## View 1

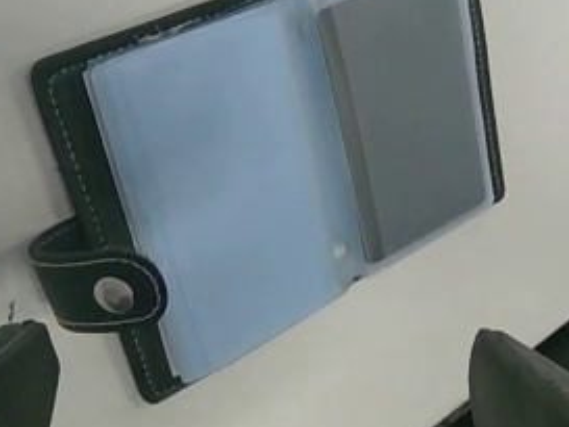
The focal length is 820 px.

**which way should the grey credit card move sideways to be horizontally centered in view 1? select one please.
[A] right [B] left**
B

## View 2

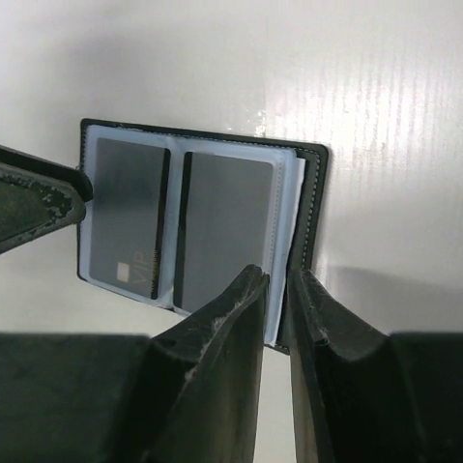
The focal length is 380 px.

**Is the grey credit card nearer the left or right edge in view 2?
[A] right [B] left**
B

